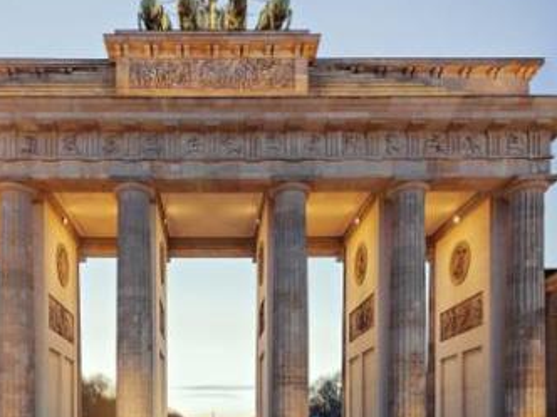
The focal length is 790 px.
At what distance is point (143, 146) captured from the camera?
96.0 feet

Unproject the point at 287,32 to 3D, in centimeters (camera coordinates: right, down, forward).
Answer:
(29, -659, 3022)

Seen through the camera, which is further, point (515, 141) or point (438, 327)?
point (438, 327)

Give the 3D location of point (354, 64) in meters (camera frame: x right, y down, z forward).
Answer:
(2.92, -5.62, 31.69)

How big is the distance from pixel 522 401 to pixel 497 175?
27.2 ft

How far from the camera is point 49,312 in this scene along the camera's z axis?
32215 millimetres

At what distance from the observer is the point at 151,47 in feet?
98.5

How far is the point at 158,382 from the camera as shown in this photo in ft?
113

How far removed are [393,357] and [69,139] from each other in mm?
14588

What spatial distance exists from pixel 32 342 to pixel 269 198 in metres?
10.7

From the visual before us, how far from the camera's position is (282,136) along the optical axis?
29.9 m

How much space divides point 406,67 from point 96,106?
1208 cm

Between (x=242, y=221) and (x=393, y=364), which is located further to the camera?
(x=242, y=221)

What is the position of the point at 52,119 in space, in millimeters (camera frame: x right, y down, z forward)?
(-8221, -3245, 28340)

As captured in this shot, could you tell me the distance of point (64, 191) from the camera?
3049 centimetres

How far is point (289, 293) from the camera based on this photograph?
29203 millimetres

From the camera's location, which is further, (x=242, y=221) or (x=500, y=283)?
(x=242, y=221)

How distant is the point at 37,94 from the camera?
95.2 ft

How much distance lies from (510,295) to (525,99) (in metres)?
7.22

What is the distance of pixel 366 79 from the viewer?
104ft

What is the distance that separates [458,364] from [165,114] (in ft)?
55.4
